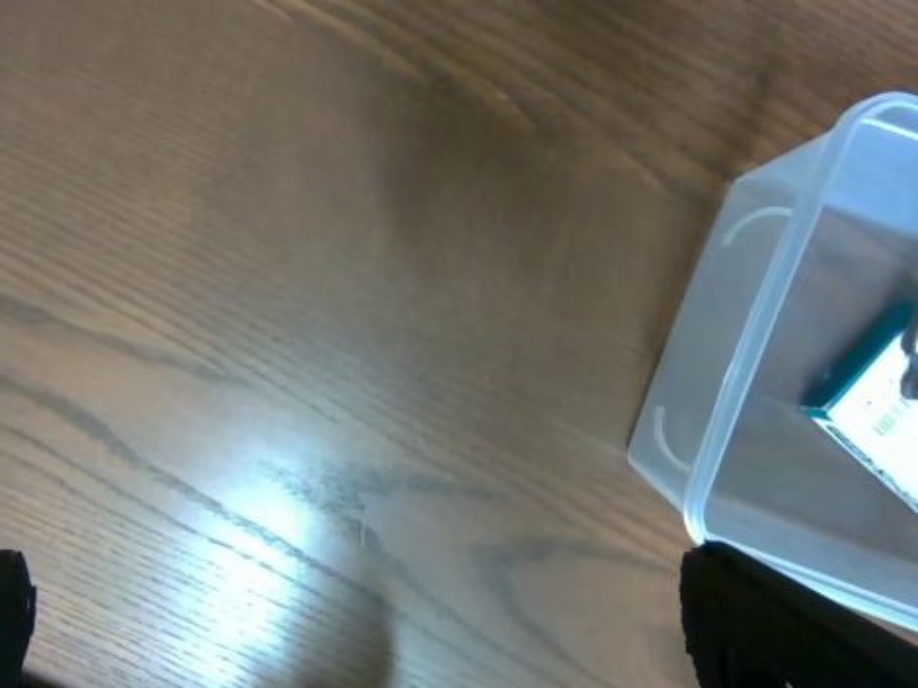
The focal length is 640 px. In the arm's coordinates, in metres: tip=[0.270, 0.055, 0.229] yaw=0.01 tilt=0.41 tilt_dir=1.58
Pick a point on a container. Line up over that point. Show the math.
Container: at (860, 215)
Spot straight below the gripper: (374, 393)
Error right in the image: about 0.251 m
Error up in the image: about 0.095 m
Image right, in the arm's axes = (cos(yaw), sin(yaw)) = (cos(0.01), sin(0.01)) = (1.000, 0.010)
Image up, in the arm's axes = (-sin(yaw), cos(yaw)) = (-0.010, 1.000)
Move = error right * image right + error up * image up = 0.251 * (1.000, 0.010) + 0.095 * (-0.010, 1.000) = (0.250, 0.098) m
New position = tip + move = (0.270, 0.055) + (0.250, 0.098) = (0.520, 0.153) m
Distance to move = sqrt(0.250^2 + 0.098^2) = 0.269 m
Lined up to begin with (within 0.02 m)? 0.269 >= 0.02, so no
